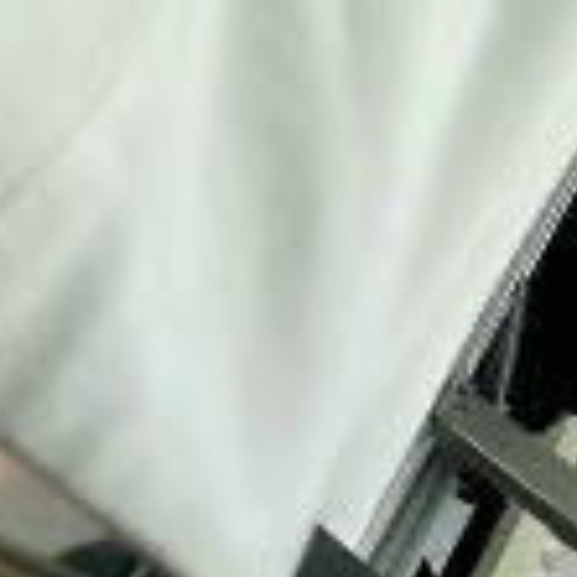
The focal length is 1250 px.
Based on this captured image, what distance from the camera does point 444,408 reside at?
62.4cm

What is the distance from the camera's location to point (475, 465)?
24.13 inches

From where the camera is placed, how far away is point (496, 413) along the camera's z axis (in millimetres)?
631

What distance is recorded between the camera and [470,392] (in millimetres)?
640

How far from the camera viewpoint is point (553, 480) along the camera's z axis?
1.947 ft

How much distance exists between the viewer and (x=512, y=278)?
694 millimetres

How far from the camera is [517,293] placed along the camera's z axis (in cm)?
70.8
